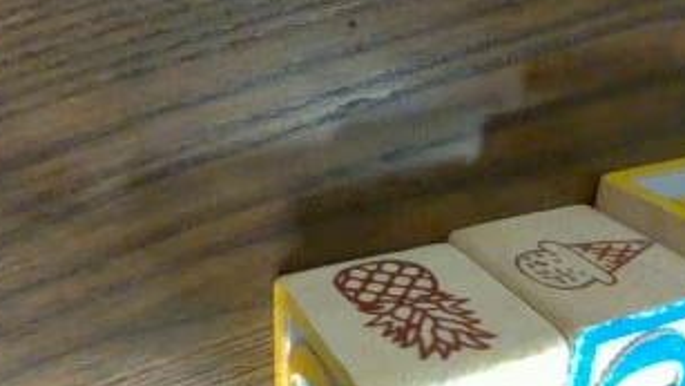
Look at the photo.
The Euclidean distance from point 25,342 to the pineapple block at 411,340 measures 5.2 centimeters.
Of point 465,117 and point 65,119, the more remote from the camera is point 465,117.
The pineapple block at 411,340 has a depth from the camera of 9.5 centimeters.
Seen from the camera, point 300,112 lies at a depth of 10.1 centimeters.
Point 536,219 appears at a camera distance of 12.6 centimeters.
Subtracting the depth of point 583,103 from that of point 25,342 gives -2.8 centimeters.
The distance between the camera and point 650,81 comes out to 12.8 centimeters.
